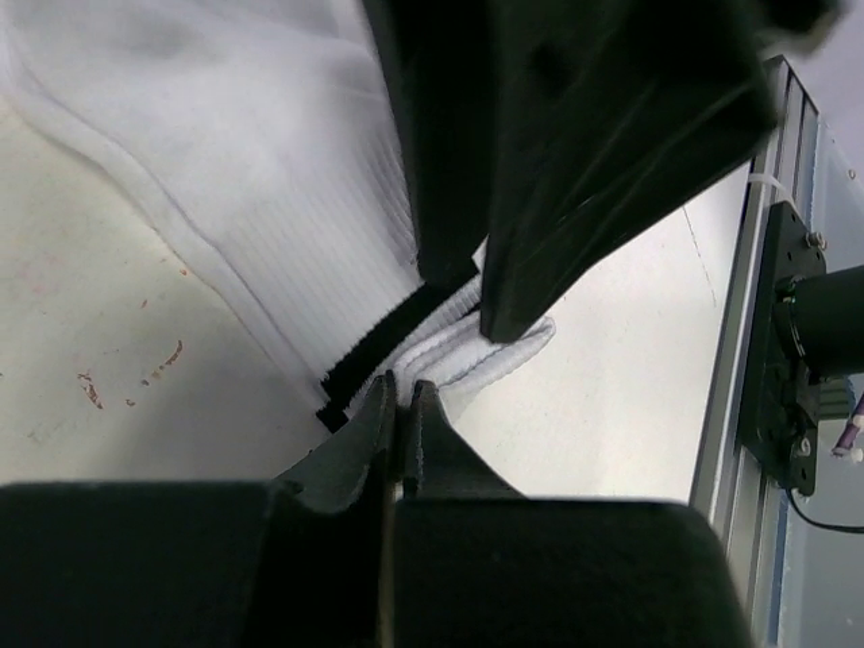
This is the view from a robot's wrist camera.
- Suppose two copies of the white sock at (270, 162) slid sideways at the same speed in opposite directions. Which way, right or left, is the one that exits the photo first going?
[1] left
[2] right
- 1
- If the photo were rotated 180 degrees, would the metal rail at (725, 392) be to the right or left of the white sock at (270, 162)?
[1] left
[2] right
- 1
- Suppose the metal rail at (725, 392) gets nudged to the right in the picture; would it end up more centred?
[1] no
[2] yes
- 1
